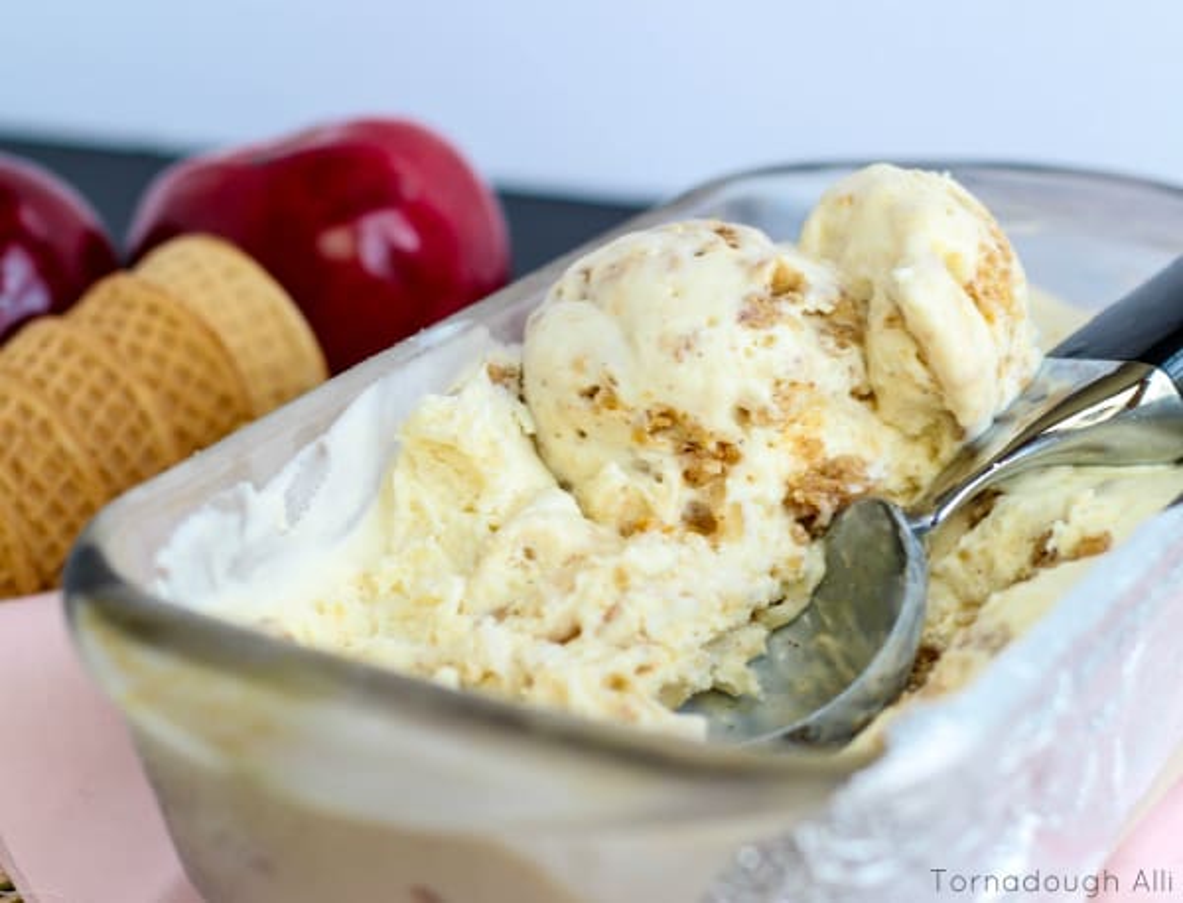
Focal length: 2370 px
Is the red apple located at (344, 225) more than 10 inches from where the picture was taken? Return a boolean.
true
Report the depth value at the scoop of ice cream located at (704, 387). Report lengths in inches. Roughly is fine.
14 inches
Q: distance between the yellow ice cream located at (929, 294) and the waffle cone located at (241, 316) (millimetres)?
182 millimetres
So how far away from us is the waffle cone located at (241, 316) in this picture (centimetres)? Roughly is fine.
48 centimetres
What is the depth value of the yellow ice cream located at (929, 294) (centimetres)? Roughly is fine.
35 centimetres
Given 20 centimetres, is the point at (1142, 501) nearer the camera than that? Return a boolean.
false
